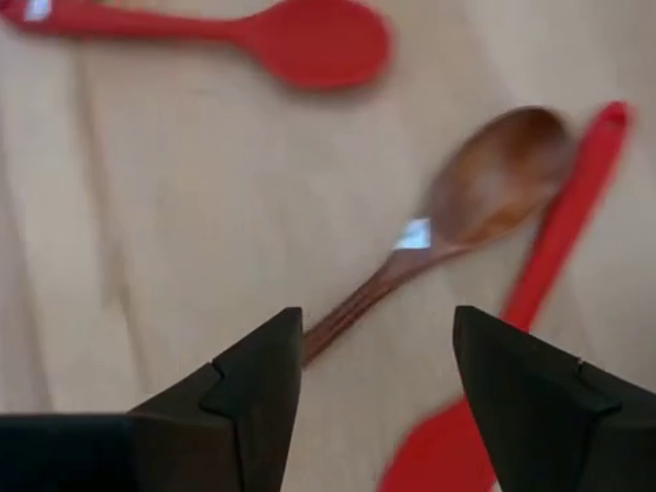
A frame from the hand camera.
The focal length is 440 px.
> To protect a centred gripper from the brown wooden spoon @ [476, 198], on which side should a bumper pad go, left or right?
right
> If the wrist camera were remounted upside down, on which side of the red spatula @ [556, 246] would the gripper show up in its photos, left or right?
right
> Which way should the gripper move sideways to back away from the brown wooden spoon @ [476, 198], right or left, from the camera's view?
left
